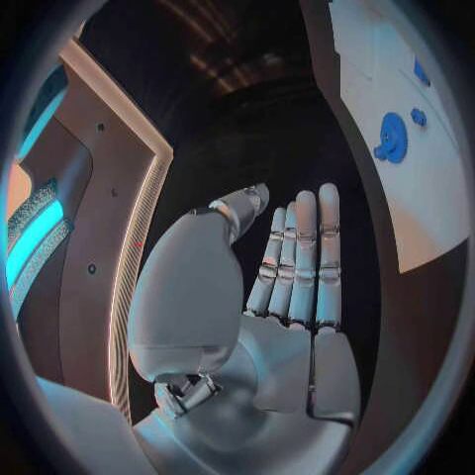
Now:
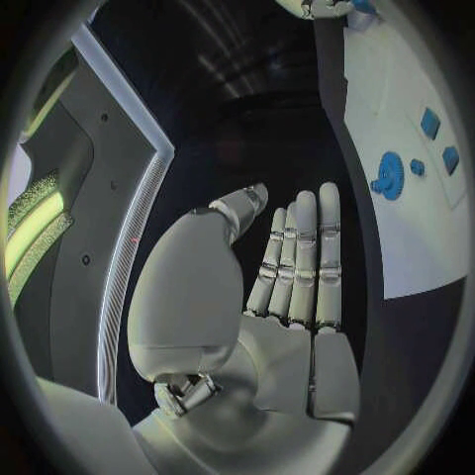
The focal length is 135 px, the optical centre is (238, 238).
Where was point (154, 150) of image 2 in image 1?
[153, 154]
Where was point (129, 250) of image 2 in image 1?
[134, 255]
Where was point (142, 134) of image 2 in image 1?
[140, 139]
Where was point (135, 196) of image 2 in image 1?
[136, 201]
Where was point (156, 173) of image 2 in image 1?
[157, 177]
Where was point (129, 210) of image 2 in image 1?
[131, 215]
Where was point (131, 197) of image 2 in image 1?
[132, 203]
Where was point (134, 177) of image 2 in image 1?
[134, 183]
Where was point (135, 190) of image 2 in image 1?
[136, 195]
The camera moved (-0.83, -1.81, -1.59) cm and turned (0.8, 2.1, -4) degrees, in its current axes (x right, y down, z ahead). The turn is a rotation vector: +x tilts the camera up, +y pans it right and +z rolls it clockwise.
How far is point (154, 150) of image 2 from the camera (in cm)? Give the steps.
Same point in image 1: (153, 154)
Lens distortion: too large to triangulate
Estimated depth ≈ 139.4 cm
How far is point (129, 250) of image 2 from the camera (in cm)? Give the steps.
Same point in image 1: (134, 255)
Lens distortion: too large to triangulate
Estimated depth ≈ 114.3 cm
